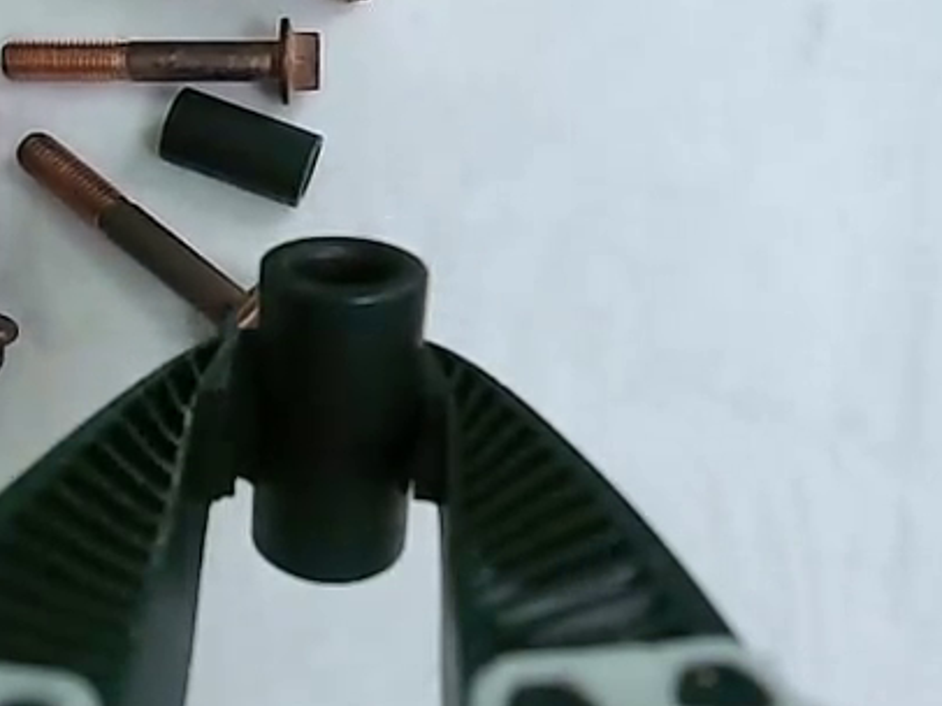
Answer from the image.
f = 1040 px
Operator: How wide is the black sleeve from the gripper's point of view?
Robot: Approximately 0.9 in
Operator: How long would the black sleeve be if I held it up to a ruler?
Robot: Approximately 1.8 in
